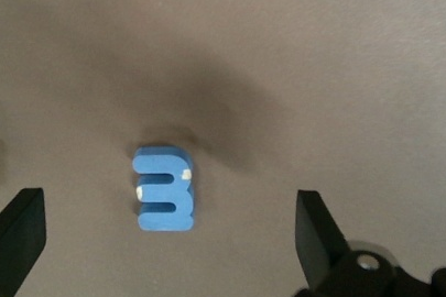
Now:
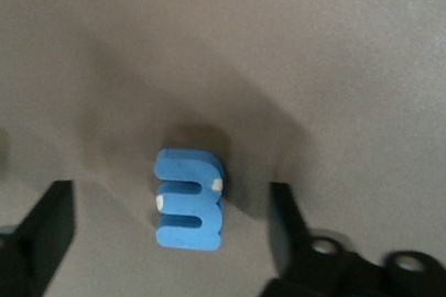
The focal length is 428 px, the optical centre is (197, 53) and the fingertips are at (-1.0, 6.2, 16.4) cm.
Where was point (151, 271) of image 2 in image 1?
[136, 253]
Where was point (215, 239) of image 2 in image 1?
[188, 220]
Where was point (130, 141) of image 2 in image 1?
[111, 143]
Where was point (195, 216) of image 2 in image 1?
[170, 202]
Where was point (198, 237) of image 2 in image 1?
[174, 219]
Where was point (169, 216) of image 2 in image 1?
[148, 204]
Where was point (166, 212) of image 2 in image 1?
[145, 201]
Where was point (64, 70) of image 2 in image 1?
[50, 86]
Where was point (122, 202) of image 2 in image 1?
[108, 196]
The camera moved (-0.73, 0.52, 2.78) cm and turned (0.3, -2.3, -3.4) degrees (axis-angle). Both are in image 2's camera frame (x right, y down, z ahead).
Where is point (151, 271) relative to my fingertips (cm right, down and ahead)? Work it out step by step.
Match in image 1: (136, 253)
Lens distortion: small
Corrected for the turn = (136, 253) rotated by (-0.3, 2.3, 3.4) degrees = (142, 251)
Disparity in y = 251 - 271 = -20 px
Pixels from centre = 251 - 53 = 198 px
Depth = (focal length * move down - pixels from centre * move ahead) / disparity = (428 * 0.52 - 198 * 2.78) / (-20) = (222.56 - 550.44) / (-20) = -327.88 / (-20) = 16.4 cm
Right of the camera = (x - centre x) * depth / focal length = (151 - 197) * 16.4 / 428 = -1.8 cm
Down from the camera = (y - centre y) * depth / focal length = (271 - 53) * 16.4 / 428 = 8.4 cm
From the fingertips = (right, down, depth) - fingertips = (-1.8, 8.4, 16.4) - (-1.0, 6.2, 16.4) = (-0.8, 2.2, 0.0) cm
Between the fingers? no
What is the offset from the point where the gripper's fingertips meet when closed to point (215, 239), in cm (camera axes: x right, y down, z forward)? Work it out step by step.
Match in image 1: (188, 220)
Lens distortion: small
Corrected for the turn = (188, 220) rotated by (-0.3, 2.3, 3.4) degrees = (195, 222)
Disparity in x = 195 - 215 = -20 px
Pixels from centre = 195 - 197 = -2 px
Depth = (focal length * move right - pixels from centre * move ahead) / disparity = (428 * (-0.73) - (-2) * 2.78) / (-20) = (-312.44 - (-5.56)) / (-20) = -306.88 / (-20) = 15.3 cm
Right of the camera = (x - centre x) * depth / focal length = (215 - 197) * 15.3 / 428 = 0.6 cm
Down from the camera = (y - centre y) * depth / focal length = (239 - 53) * 15.3 / 428 = 6.6 cm
From the fingertips = (right, down, depth) - fingertips = (0.6, 6.6, 15.3) - (-1.0, 6.2, 16.4) = (1.6, 0.4, -1.1) cm
Between the fingers? yes
